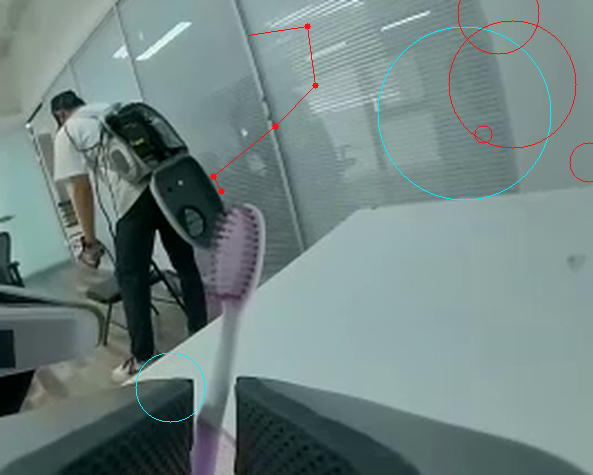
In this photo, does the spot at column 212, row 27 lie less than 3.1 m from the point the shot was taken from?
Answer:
yes
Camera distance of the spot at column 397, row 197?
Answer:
roughly 1.62 m
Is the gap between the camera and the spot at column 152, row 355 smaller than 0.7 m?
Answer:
no
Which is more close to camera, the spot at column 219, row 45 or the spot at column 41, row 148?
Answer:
the spot at column 219, row 45
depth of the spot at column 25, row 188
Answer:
roughly 3.75 m
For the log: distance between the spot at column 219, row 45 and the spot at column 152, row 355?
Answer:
roughly 1.83 m
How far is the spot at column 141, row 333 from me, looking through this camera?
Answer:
roughly 1.65 m
